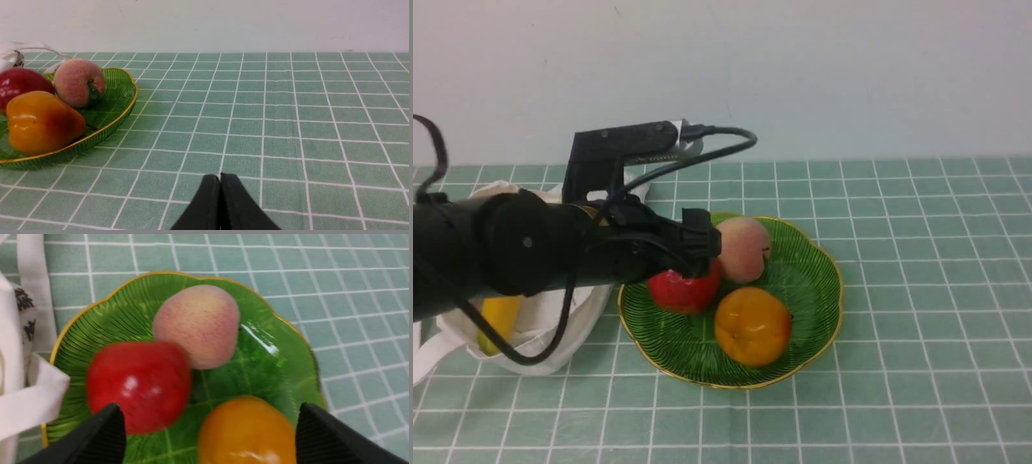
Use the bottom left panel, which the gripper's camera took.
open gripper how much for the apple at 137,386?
I'd estimate 0.07 meters.
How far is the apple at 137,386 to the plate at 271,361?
Close to 0.17 meters.
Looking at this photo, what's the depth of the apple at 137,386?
Estimated at 0.19 meters.
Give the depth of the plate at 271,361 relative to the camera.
0.31 meters.
